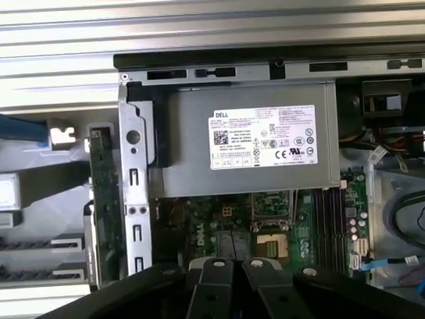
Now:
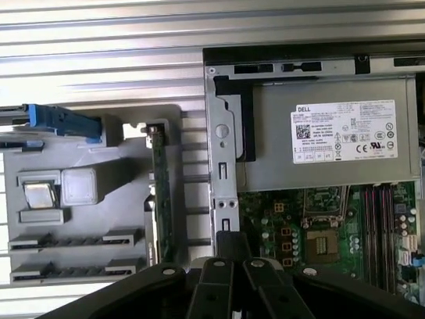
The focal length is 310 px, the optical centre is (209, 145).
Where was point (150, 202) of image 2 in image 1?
[90, 206]
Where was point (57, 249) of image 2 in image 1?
[7, 252]
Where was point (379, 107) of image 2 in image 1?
[298, 112]
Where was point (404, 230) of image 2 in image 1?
[354, 234]
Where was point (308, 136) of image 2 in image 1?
[226, 142]
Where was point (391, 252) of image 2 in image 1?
[342, 257]
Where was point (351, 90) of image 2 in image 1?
[269, 95]
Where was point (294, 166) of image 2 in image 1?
[212, 172]
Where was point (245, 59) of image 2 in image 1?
[158, 65]
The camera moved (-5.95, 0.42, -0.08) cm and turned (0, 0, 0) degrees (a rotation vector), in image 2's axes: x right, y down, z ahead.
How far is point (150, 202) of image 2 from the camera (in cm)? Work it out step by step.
Same point in image 1: (90, 206)
Lens distortion: small
With the camera's turn undone = (90, 206) rotated by (0, 0, 0) degrees = (90, 206)
Disparity in x = 90 - 150 = -60 px
Pixels from centre = 90 - 209 = -119 px
Depth = (focal length * move right - pixels from centre * move ahead) / disparity = (310 * (-5.95) - (-119) * (-0.08)) / (-60) = (-1844.5 - 9.52) / (-60) = -1854.02 / (-60) = 30.9 cm
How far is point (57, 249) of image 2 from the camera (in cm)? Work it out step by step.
Same point in image 1: (7, 252)
Lens distortion: small
With the camera's turn undone = (7, 252) rotated by (0, 0, 0) degrees = (7, 252)
Disparity in x = 7 - 57 = -50 px
Pixels from centre = 7 - 209 = -202 px
Depth = (focal length * move right - pixels from centre * move ahead) / disparity = (310 * (-5.95) - (-202) * (-0.08)) / (-50) = (-1844.5 - 16.16) / (-50) = -1860.66 / (-50) = 37.2 cm
